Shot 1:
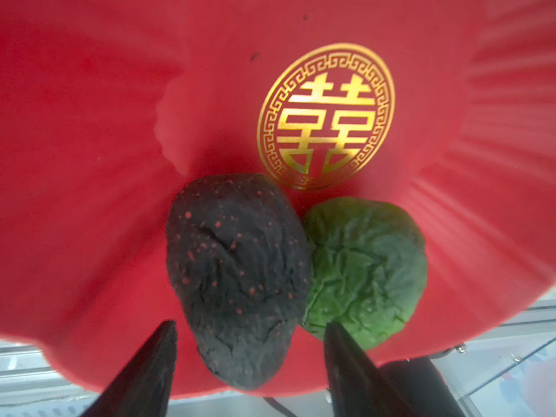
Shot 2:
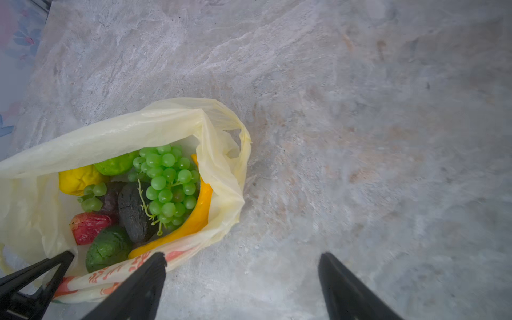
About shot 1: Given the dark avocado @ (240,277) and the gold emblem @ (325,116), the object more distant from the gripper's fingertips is the gold emblem.
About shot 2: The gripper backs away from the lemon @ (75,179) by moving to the right.
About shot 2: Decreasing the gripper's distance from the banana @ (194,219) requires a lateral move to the left.
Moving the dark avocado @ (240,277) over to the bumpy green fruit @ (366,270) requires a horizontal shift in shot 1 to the right.
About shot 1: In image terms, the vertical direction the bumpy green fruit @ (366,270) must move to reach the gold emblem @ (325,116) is up.
